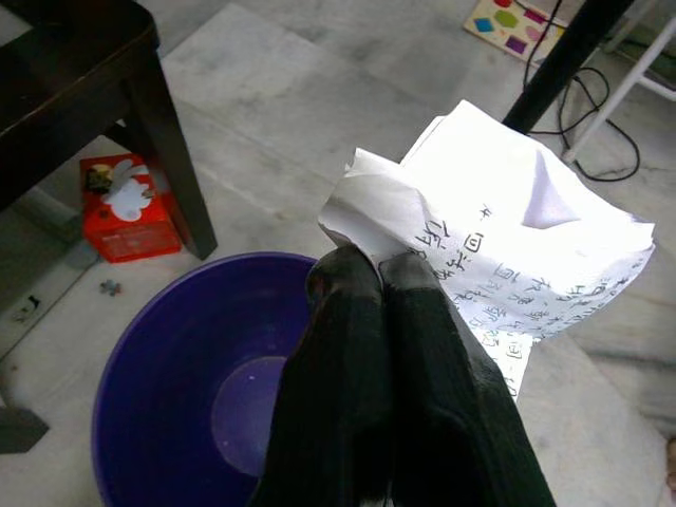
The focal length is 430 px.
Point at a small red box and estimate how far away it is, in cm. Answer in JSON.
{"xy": [128, 226], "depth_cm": 59.8}
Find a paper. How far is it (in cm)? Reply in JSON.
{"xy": [526, 250], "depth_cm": 10.2}
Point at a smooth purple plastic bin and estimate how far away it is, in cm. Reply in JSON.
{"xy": [155, 374], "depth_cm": 40.4}
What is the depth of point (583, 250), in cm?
10.5
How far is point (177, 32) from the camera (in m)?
0.868
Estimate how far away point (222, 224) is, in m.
0.730
